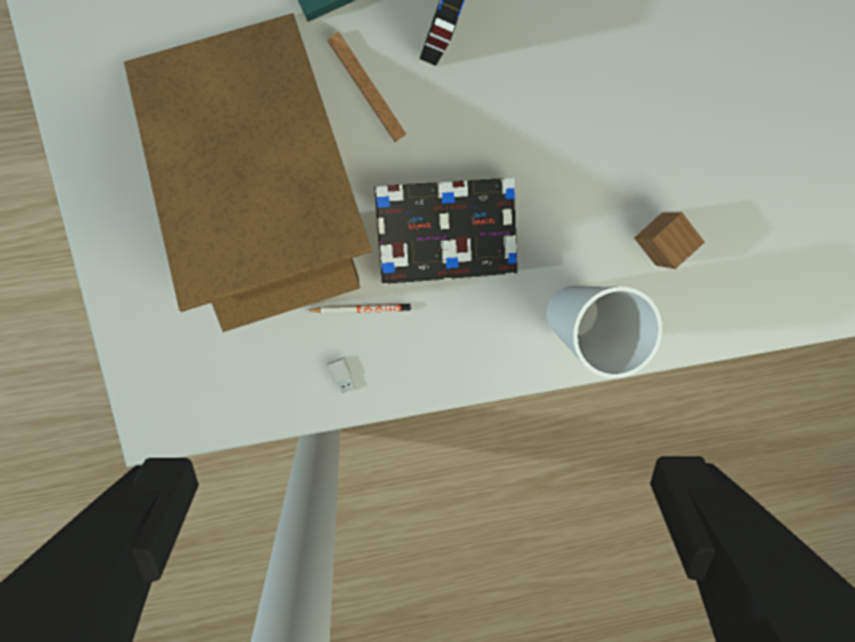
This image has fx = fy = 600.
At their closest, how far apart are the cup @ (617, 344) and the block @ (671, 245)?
about 6 centimeters
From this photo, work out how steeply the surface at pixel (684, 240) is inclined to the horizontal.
about 0°
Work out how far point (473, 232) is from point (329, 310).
about 14 centimeters
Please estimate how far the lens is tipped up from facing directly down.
about 12°
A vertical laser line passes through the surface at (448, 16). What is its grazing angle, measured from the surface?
about 90°
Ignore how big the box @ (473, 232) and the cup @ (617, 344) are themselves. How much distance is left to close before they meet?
about 4 centimeters
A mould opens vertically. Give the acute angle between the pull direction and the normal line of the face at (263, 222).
about 28°
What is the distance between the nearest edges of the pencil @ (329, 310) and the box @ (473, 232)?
about 2 centimeters
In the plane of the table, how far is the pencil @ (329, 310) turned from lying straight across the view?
about 1°
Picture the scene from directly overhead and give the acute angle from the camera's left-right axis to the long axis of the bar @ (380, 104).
about 55°
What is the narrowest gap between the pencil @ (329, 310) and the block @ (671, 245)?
about 22 centimeters
